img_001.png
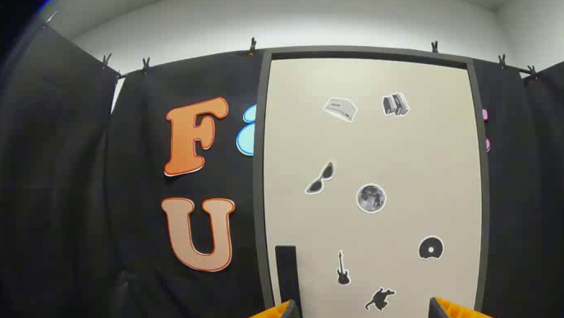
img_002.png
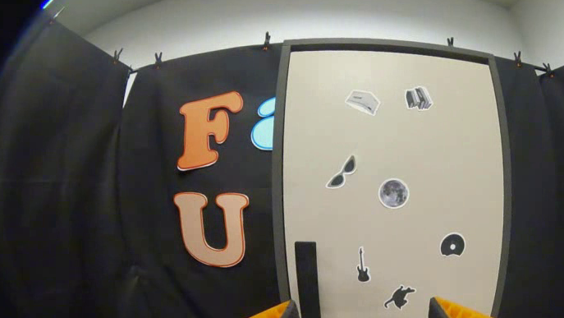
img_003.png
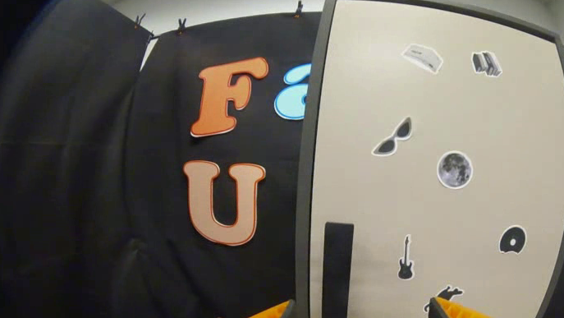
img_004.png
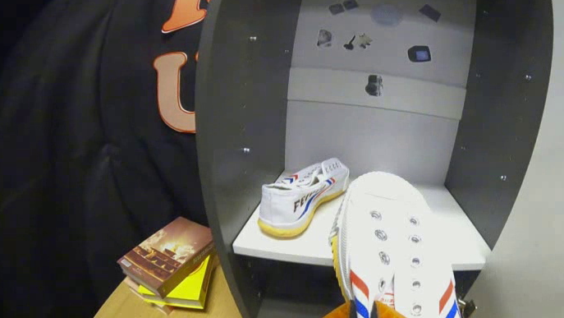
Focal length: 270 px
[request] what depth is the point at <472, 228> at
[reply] about 32.1 centimetres
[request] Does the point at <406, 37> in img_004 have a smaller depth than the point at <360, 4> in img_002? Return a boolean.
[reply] true
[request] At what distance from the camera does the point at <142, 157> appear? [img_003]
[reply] about 100.2 centimetres
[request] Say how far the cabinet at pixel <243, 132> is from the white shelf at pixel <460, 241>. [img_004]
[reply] about 33.6 centimetres
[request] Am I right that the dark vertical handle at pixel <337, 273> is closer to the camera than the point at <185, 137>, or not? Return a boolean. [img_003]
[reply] true
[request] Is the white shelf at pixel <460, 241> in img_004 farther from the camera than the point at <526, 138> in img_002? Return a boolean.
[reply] false
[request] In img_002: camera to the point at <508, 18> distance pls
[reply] about 100.4 centimetres
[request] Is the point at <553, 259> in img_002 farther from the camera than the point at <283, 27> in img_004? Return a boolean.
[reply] true
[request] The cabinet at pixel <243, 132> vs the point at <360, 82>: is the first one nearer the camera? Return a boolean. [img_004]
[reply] true
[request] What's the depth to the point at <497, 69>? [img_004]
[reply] about 29.9 centimetres
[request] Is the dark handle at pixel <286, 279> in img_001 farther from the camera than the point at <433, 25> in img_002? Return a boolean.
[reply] false
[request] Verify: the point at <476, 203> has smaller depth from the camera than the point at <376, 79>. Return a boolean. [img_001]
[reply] true
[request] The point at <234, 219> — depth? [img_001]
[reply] about 89.6 centimetres
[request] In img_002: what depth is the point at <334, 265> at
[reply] about 32.3 centimetres
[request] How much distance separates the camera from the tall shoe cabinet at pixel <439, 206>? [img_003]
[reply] about 23.2 centimetres
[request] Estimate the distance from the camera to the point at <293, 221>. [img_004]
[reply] about 31.0 centimetres
